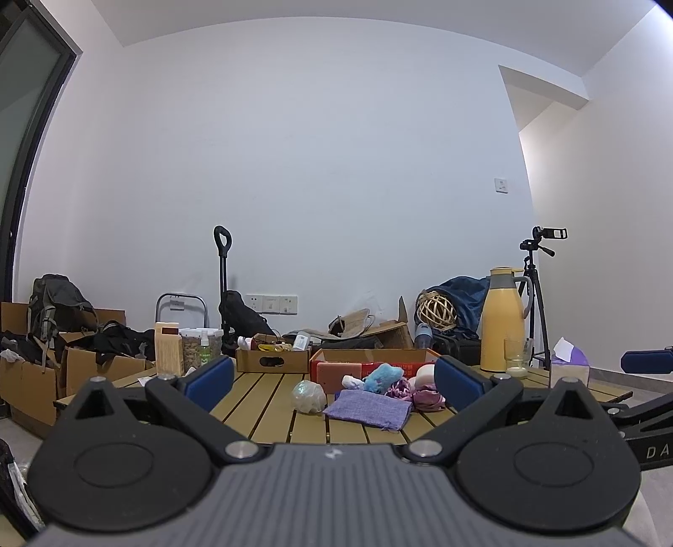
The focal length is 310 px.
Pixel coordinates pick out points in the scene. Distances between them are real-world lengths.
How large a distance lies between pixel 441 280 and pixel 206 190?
1.290 metres

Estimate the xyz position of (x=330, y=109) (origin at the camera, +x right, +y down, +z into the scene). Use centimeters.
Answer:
(-2.4, -96.0, 157.2)

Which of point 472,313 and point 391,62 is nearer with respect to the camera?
point 472,313

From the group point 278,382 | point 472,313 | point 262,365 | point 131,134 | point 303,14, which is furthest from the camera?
point 303,14

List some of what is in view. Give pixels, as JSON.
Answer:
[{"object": "red box", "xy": [370, 362]}]

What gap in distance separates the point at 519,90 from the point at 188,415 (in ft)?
10.350

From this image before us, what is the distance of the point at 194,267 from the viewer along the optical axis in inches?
57.90

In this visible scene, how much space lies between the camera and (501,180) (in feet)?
5.211

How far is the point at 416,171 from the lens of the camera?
1.565 m

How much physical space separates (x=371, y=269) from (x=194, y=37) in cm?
205.2

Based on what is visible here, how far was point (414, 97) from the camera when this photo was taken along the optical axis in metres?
1.604

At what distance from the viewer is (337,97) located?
62.20 inches

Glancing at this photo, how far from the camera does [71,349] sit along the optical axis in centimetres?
81.7

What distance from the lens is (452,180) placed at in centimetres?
157.1

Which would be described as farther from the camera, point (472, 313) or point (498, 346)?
point (472, 313)

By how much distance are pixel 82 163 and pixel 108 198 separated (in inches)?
16.56

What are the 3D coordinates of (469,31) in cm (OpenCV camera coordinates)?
(102.7, -190.5, 166.8)

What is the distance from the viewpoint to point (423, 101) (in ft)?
5.268
